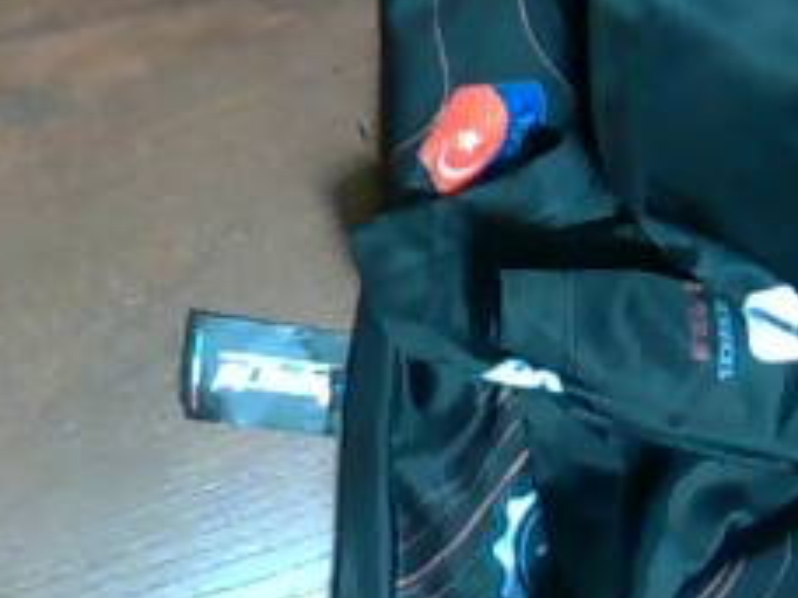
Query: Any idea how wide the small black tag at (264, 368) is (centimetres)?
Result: 3.0
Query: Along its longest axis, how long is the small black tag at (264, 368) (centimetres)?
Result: 4.5
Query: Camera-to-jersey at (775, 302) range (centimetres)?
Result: 30.1
